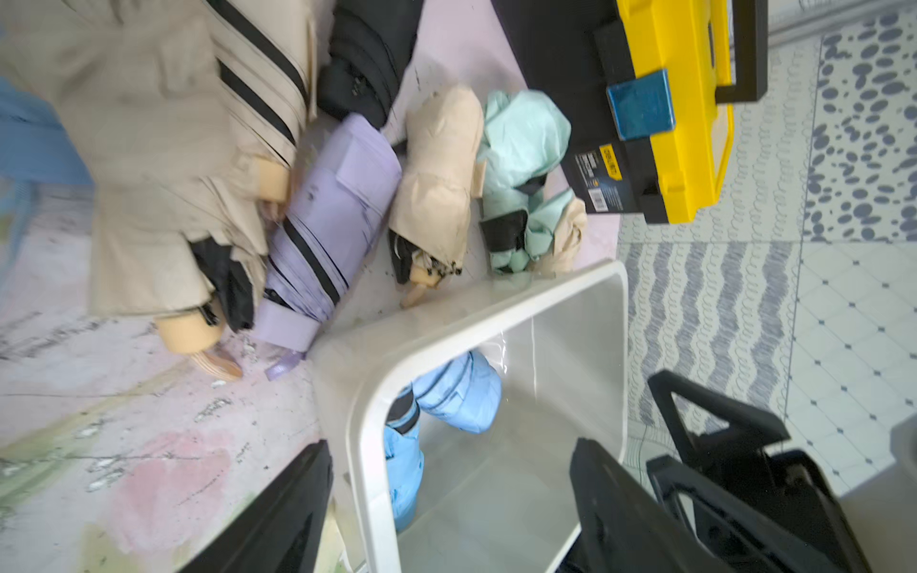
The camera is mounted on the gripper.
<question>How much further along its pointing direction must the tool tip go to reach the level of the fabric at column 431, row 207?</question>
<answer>19.3cm</answer>
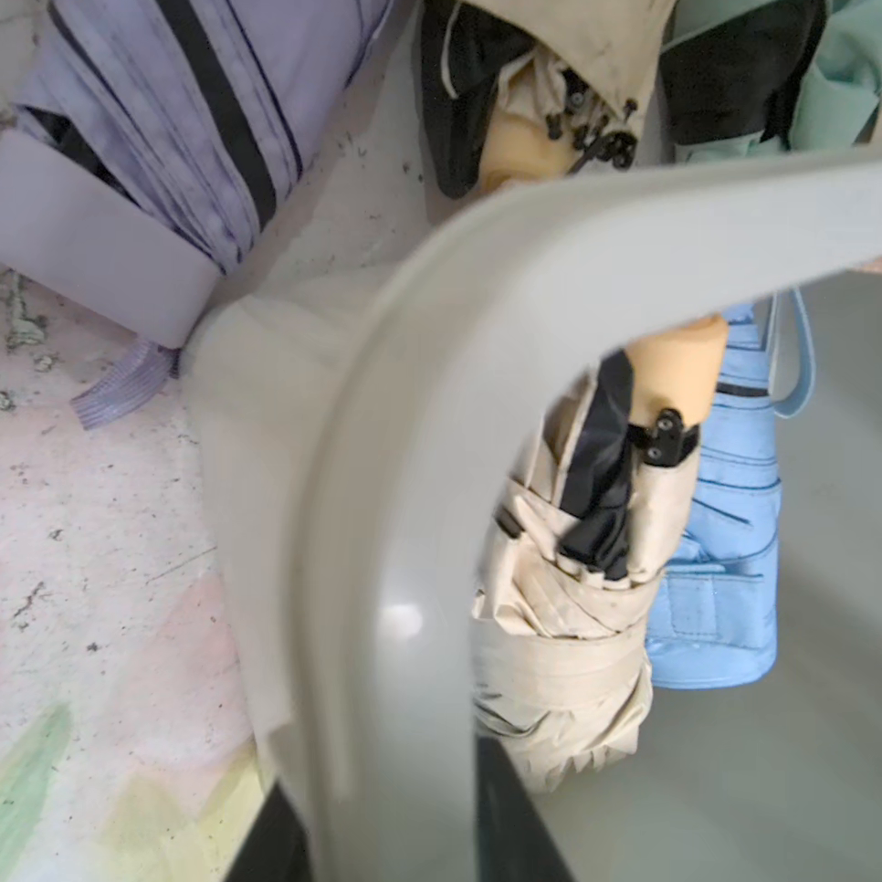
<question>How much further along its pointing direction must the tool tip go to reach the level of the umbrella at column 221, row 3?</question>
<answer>8.9cm</answer>
